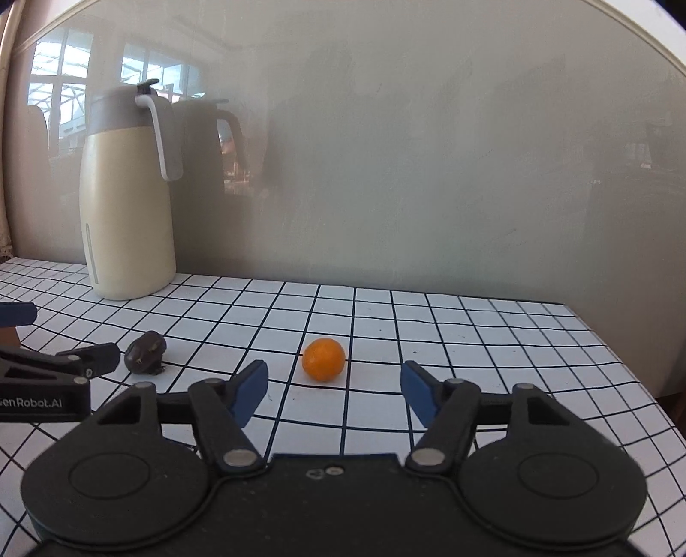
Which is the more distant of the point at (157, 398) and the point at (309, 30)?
It would be the point at (309, 30).
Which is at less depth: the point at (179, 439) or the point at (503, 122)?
The point at (179, 439) sits closer.
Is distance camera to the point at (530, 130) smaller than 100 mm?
no
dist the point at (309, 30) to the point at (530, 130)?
Close to 331 mm.
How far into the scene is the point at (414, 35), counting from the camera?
It's about 313 mm away.
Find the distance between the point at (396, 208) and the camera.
Depth: 410 mm.
